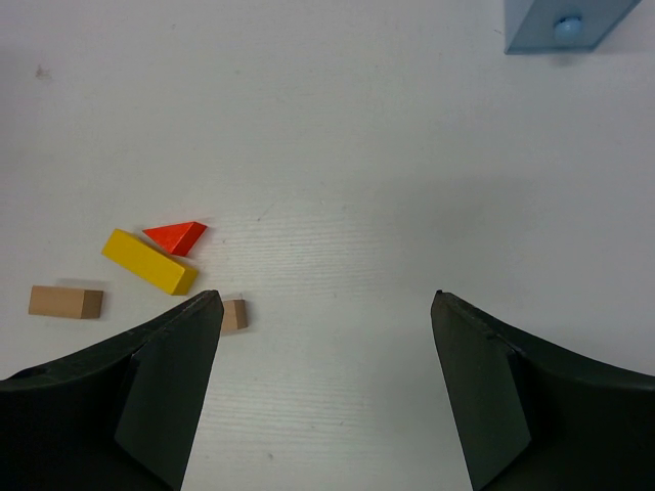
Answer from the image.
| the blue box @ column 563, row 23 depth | 0.299 meters |
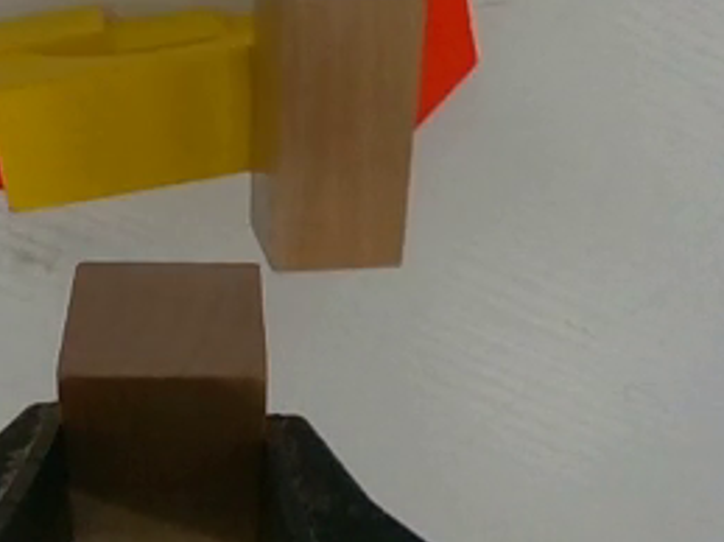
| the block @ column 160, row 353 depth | 0.127 meters |
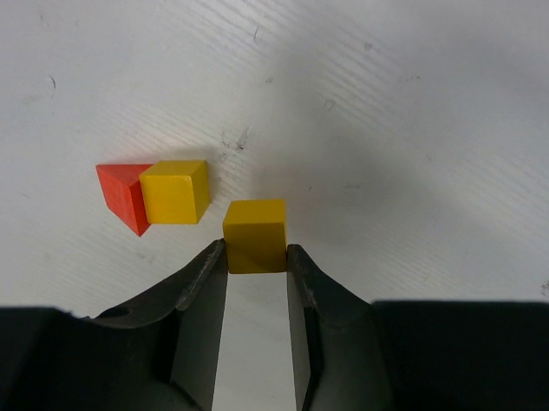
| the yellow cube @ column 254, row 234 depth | 0.142 meters |
